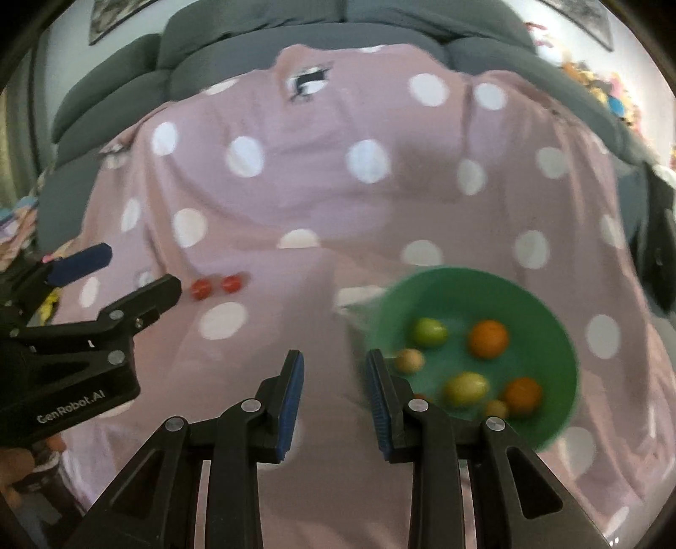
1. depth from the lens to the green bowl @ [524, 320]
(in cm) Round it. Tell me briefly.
Roughly 23 centimeters from the viewpoint.
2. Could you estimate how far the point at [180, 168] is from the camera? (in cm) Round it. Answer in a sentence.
It's roughly 37 centimeters from the lens.
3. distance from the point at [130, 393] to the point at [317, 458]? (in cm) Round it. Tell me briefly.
14 centimeters or so.
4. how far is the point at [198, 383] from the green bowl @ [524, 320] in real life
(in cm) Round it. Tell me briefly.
Roughly 36 centimeters in a straight line.
